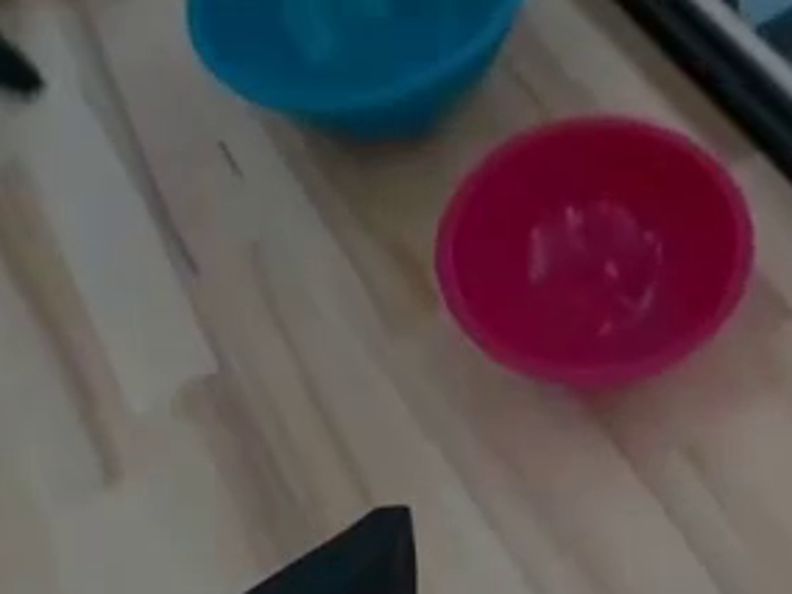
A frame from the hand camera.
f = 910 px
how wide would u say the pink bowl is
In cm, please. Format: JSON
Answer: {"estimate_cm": 11.7}
